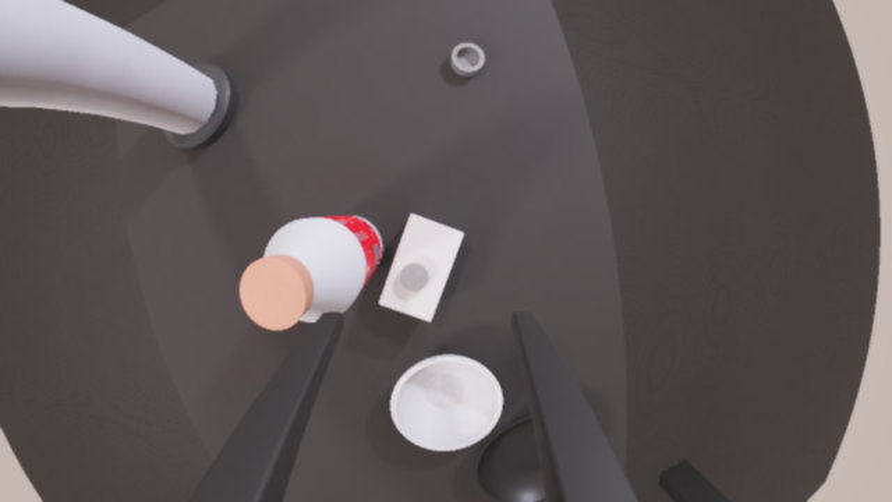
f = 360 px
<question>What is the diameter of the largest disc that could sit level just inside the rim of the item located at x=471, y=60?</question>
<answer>2.2 cm.</answer>
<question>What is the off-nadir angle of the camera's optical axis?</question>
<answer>8°.</answer>
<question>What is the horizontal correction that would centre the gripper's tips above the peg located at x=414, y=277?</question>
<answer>1.1 cm.</answer>
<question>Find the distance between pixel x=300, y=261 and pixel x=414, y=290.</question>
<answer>14.0 cm.</answer>
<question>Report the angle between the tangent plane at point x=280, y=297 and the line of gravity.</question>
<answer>90°.</answer>
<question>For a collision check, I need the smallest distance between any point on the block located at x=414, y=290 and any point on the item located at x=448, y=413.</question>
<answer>3.6 cm.</answer>
